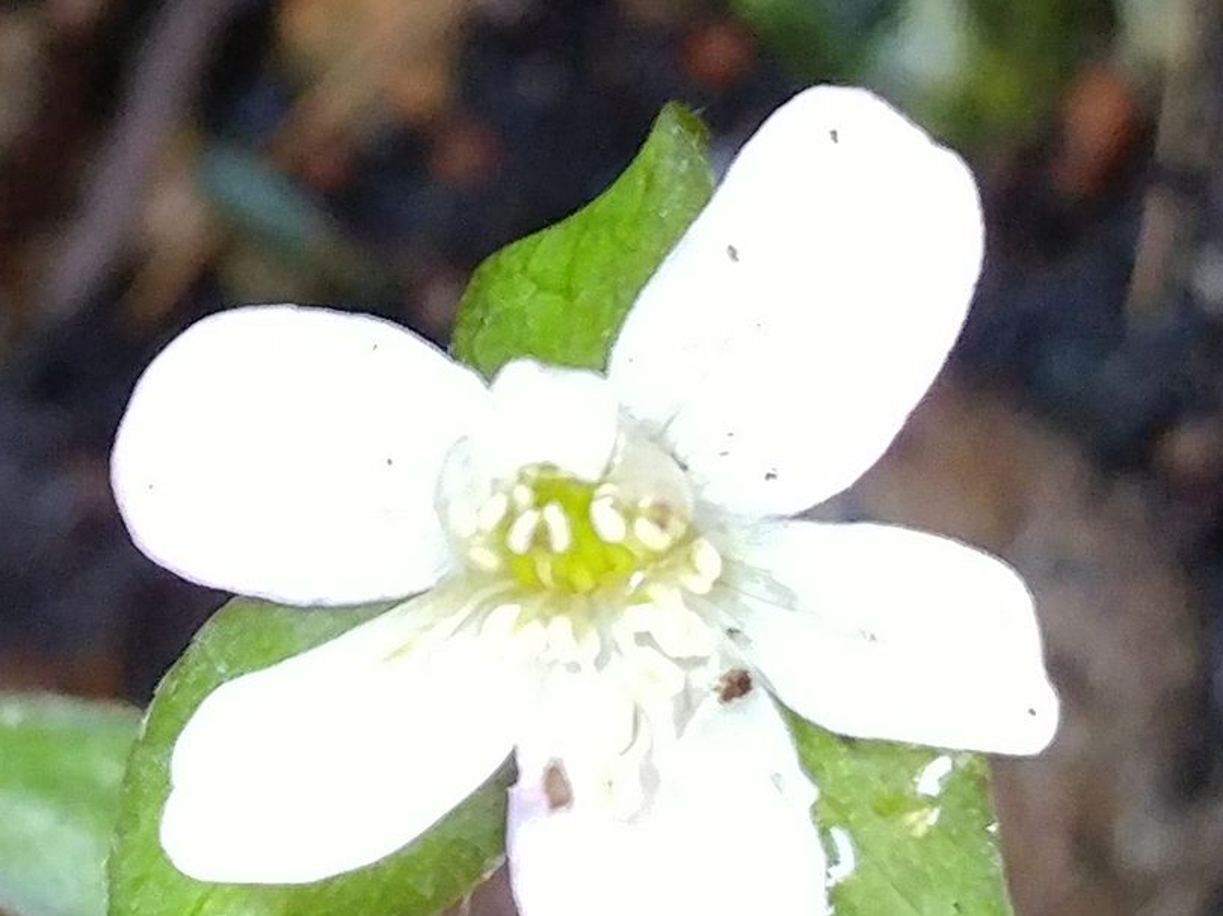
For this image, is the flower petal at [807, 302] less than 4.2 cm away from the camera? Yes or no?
no
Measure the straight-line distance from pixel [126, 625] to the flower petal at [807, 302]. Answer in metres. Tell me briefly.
The direct distance between pixel [126, 625] and the flower petal at [807, 302] works out to 0.044 m.
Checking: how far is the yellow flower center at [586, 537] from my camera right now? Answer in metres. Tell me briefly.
The camera sees the yellow flower center at [586, 537] at a depth of 0.061 m.
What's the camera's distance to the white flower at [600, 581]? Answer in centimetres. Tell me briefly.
The white flower at [600, 581] sits 6.1 cm from the camera.
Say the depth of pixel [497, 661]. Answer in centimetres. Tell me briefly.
The camera is separated from pixel [497, 661] by 6.1 cm.
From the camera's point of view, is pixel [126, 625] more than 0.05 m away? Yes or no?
yes
